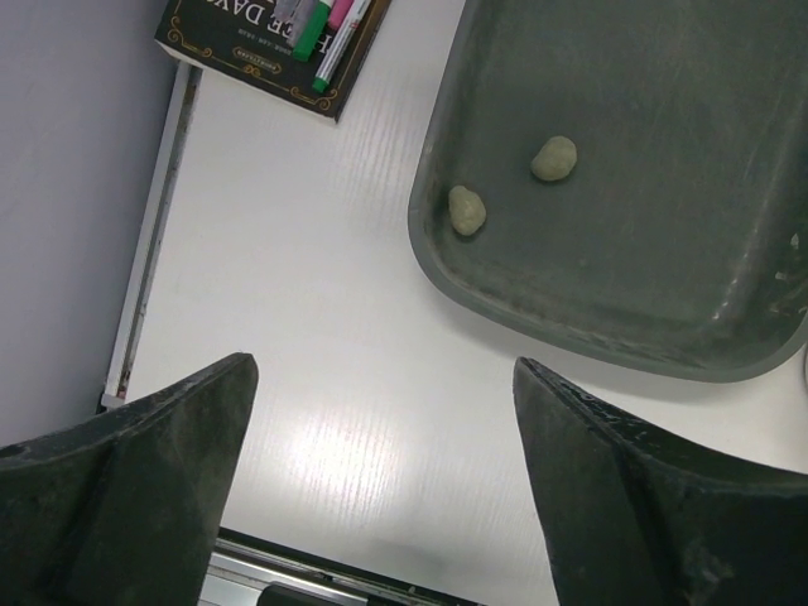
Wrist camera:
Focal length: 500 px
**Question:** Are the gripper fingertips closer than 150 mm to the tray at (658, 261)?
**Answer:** Nope

